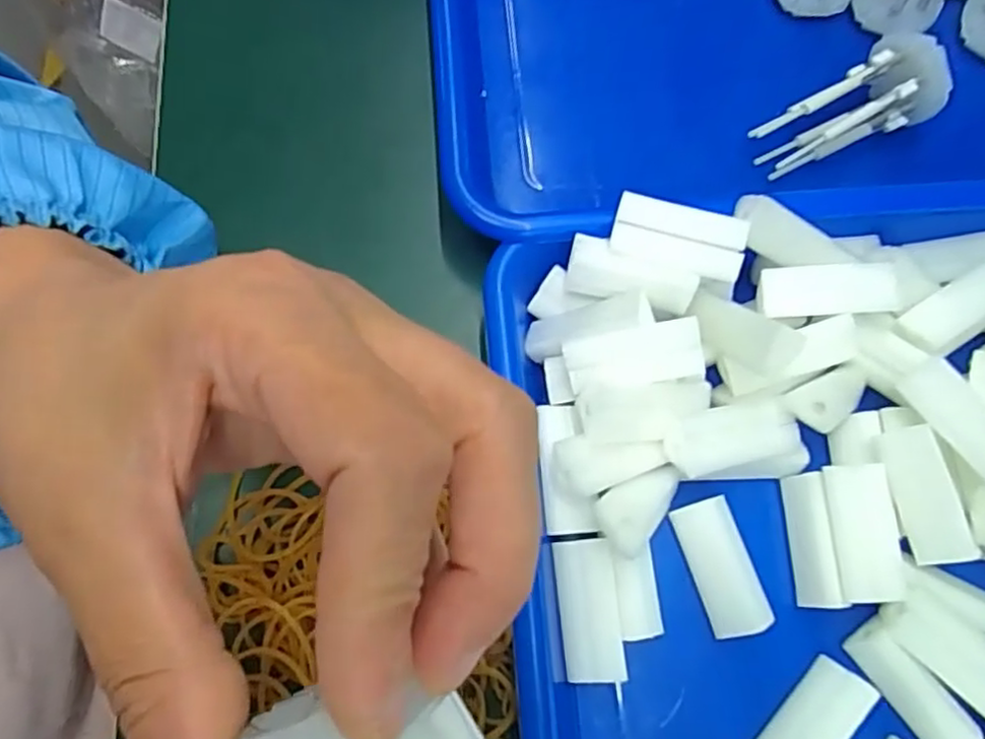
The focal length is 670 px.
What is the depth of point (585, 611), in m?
0.22
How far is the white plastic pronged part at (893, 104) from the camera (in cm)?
28.3
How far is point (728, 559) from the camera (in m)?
0.23
